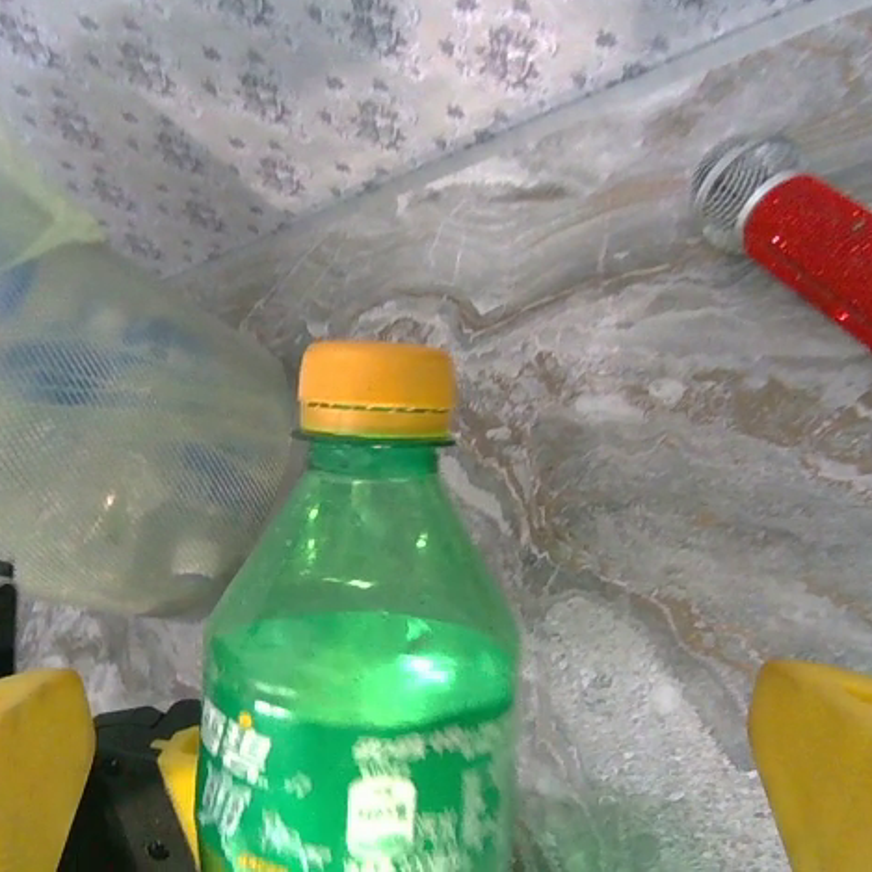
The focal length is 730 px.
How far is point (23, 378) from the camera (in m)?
0.35
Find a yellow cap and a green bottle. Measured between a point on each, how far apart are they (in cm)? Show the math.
Yellow cap: at (367, 389), depth: about 13.4 cm
Green bottle: at (363, 634), depth: about 12.3 cm
Gap across the image: about 4.2 cm
Depth gap = 13.4 - 12.3 = 1.1 cm
Total distance = sqrt(gap across the image^2 + depth gap^2) = sqrt(4.2^2 + 1.1^2) = 4.3 cm
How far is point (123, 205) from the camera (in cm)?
69.6
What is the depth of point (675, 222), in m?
0.37
